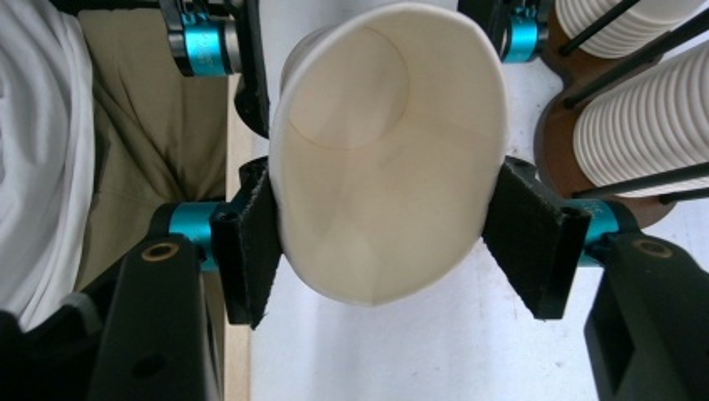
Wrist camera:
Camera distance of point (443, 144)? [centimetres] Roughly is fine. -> 12 cm
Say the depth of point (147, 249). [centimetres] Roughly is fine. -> 7 cm
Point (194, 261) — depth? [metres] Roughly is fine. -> 0.07 m
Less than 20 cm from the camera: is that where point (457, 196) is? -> Yes
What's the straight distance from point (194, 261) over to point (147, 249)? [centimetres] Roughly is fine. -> 1 cm
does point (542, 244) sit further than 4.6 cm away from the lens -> Yes
